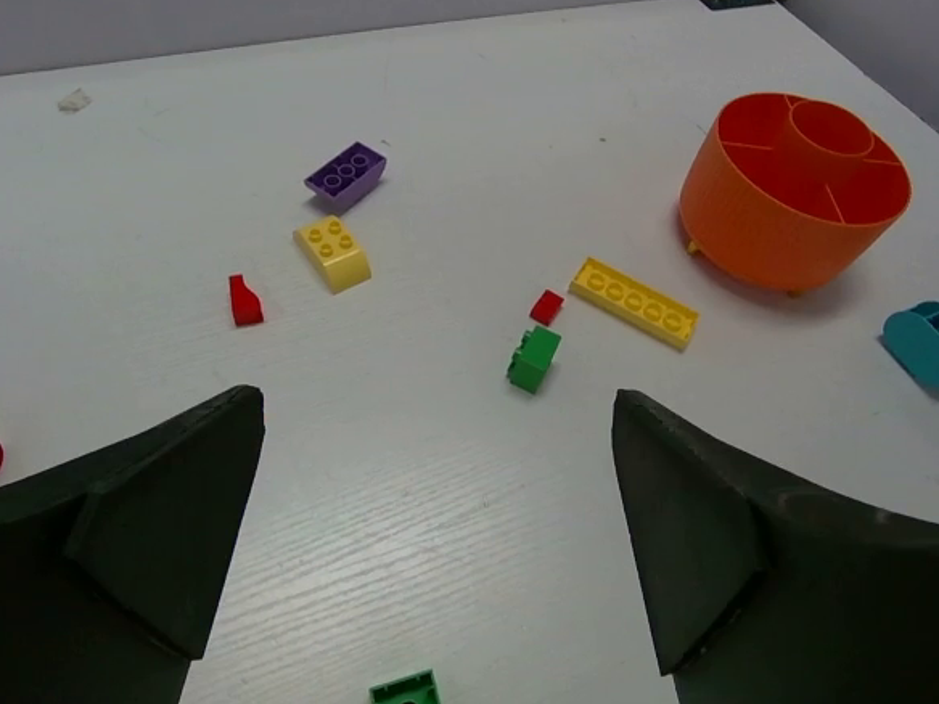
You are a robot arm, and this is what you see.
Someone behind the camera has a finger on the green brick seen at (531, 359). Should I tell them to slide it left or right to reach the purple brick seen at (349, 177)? Left
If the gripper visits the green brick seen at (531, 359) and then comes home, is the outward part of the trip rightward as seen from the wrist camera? Yes
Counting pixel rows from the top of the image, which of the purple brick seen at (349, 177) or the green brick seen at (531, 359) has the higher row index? The green brick
